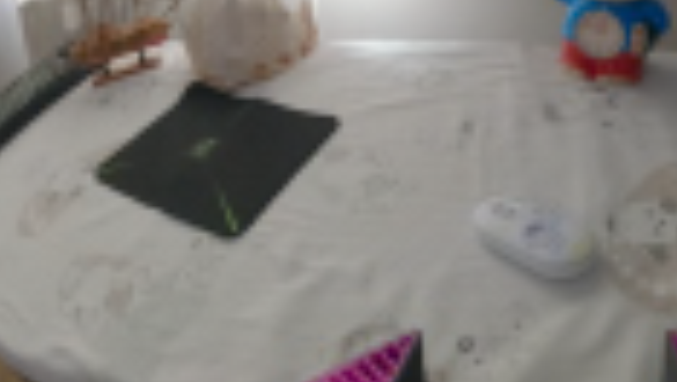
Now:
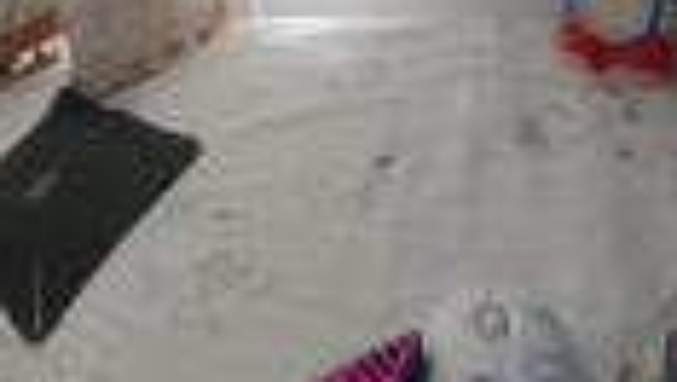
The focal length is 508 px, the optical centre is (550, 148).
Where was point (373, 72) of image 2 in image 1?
[445, 78]
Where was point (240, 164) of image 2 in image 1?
[373, 130]
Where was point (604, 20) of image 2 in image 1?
[594, 45]
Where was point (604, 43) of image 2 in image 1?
[594, 59]
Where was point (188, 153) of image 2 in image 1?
[329, 124]
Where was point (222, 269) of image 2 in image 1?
[381, 181]
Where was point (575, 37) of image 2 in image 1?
[575, 56]
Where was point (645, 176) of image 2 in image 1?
[619, 135]
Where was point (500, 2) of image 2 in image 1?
[513, 30]
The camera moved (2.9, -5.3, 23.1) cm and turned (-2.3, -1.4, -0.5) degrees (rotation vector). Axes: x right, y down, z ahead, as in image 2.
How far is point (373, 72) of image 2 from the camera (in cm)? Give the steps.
Same point in image 1: (445, 78)
Lens distortion: too large to triangulate
Depth ≈ 39.3 cm
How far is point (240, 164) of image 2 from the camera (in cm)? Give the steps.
Same point in image 1: (373, 130)
Lens distortion: too large to triangulate
Depth ≈ 28.9 cm
